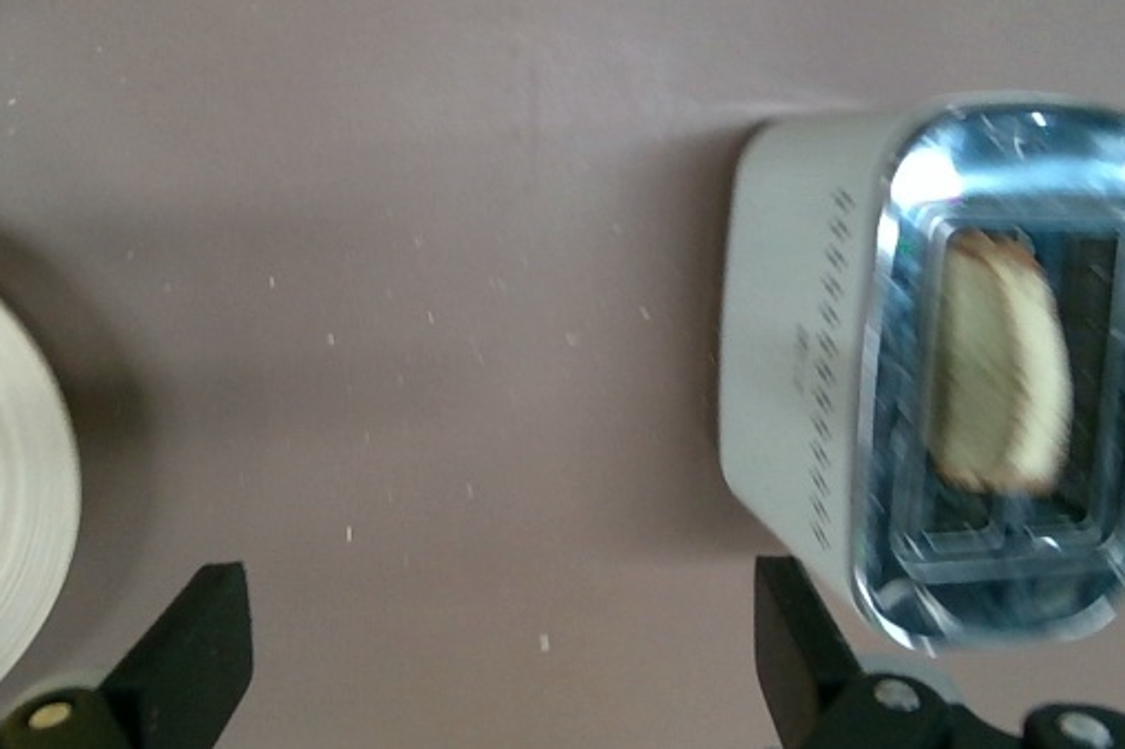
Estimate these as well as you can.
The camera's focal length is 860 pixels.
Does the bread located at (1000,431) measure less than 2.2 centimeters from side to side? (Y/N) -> N
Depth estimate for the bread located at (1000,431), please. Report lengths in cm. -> 34.5 centimeters
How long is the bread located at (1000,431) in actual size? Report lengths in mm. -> 106 millimeters
